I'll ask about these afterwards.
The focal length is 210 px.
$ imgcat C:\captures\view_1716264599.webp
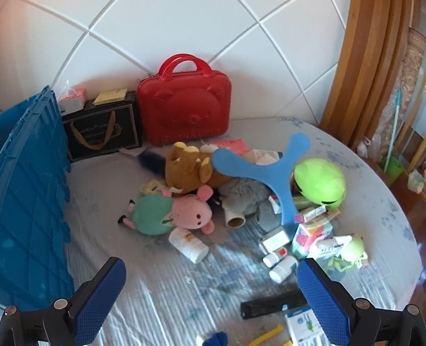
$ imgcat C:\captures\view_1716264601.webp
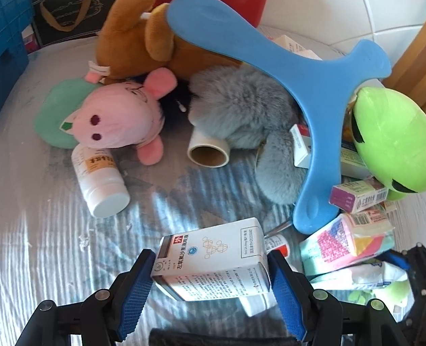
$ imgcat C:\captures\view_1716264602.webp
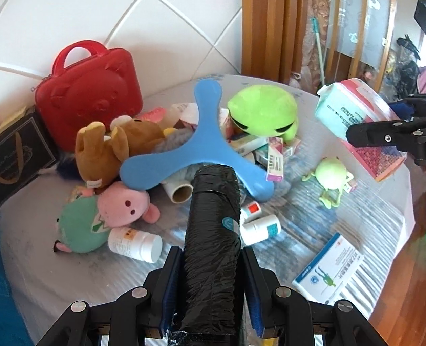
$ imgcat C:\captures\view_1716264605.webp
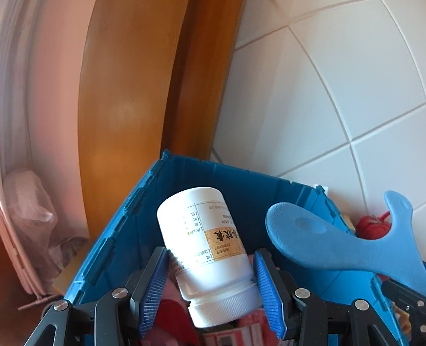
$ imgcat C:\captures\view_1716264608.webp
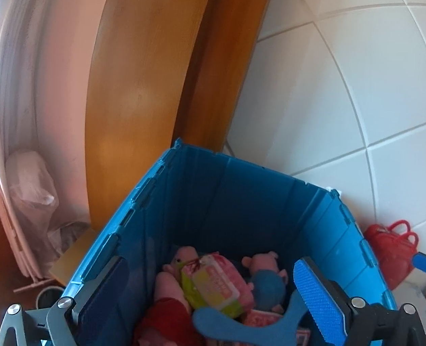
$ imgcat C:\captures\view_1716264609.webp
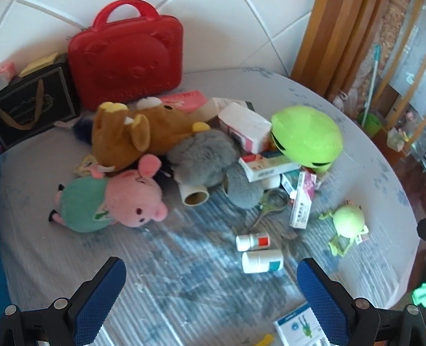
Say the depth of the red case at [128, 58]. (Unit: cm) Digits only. 41.6
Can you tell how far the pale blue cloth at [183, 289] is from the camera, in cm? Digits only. 26.8
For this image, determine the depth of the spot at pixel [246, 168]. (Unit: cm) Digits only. 33.7
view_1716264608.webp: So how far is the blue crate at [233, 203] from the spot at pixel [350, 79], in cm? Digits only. 50.0
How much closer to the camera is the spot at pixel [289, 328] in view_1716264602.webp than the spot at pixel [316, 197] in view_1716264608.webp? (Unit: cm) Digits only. 42.1
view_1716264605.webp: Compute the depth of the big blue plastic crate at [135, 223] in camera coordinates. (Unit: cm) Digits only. 26.8
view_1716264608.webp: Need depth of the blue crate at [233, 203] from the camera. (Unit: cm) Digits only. 49.8
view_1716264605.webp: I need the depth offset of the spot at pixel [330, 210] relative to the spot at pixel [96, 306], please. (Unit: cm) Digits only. 34.5
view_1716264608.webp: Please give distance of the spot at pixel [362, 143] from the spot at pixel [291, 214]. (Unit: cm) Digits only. 33.9
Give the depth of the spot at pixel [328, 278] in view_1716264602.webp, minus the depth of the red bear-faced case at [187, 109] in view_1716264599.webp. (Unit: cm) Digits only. -37.4
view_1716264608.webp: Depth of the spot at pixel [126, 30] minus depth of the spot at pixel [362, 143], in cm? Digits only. -11.3
